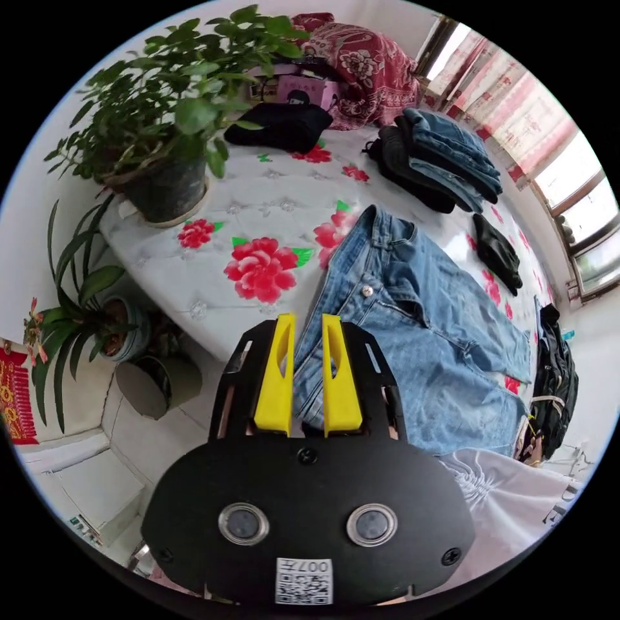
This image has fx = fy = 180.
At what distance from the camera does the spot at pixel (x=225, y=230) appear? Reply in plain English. It's roughly 339 millimetres from the lens.
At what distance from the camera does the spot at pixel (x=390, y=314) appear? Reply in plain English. It's roughly 332 millimetres from the lens.
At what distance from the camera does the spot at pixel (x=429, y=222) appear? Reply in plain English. It's roughly 466 millimetres from the lens.
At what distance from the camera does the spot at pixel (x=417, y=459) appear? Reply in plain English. It's roughly 42 millimetres from the lens.
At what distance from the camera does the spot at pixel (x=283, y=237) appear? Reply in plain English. It's roughly 357 millimetres from the lens.
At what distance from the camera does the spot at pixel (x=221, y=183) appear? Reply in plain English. It's roughly 367 millimetres from the lens.
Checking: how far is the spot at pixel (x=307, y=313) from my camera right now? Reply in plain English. The depth is 327 millimetres.
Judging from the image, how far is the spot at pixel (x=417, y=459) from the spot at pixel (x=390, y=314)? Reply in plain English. 316 millimetres or so.
